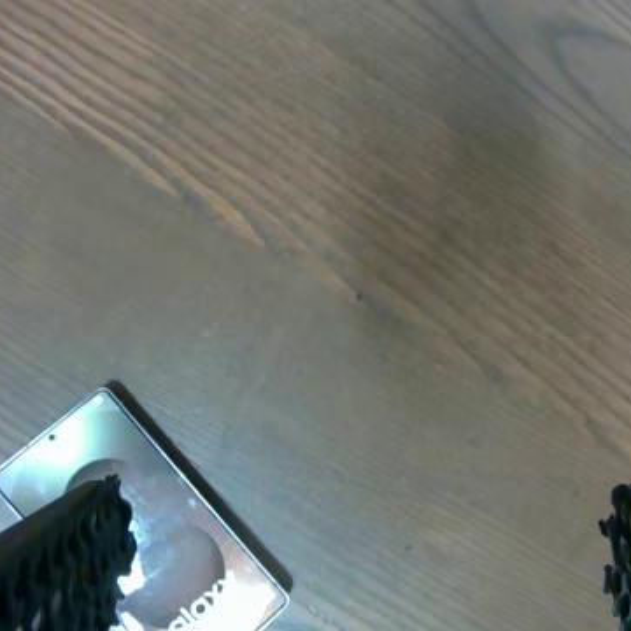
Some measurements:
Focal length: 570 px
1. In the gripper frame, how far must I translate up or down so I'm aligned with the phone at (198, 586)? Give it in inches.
down by 8.0 in
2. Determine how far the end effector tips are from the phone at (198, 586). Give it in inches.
about 10.7 in
